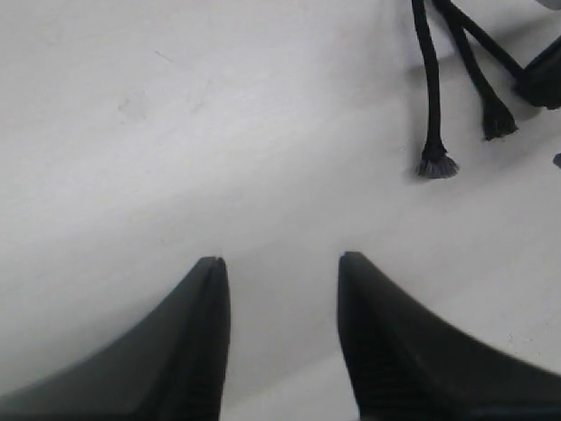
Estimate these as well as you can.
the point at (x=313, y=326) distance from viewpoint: 273 mm
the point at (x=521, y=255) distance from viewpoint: 302 mm
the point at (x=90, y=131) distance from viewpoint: 244 mm
